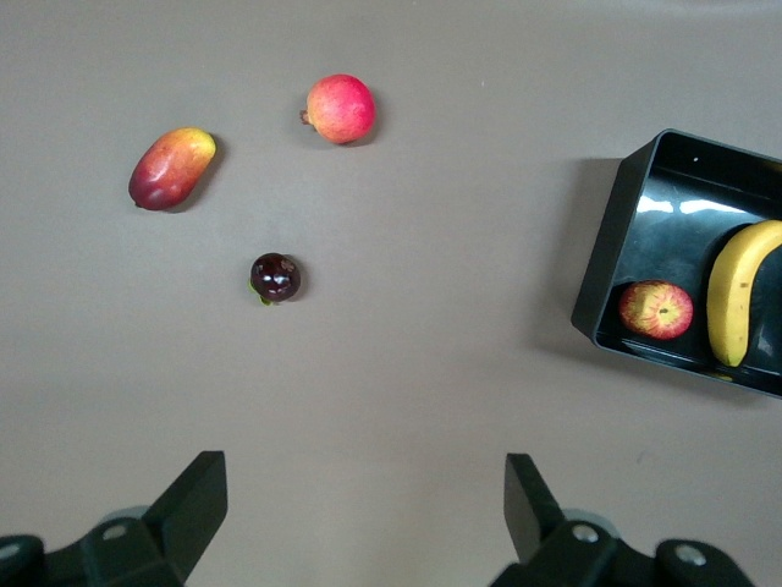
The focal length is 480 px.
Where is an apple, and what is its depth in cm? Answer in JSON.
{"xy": [656, 311], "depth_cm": 54.2}
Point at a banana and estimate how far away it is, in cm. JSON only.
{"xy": [737, 292], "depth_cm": 56.4}
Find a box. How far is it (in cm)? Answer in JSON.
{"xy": [606, 263], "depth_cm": 53.6}
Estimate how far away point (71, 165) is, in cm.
61.0
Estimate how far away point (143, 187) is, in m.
0.559
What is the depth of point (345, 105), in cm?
52.6
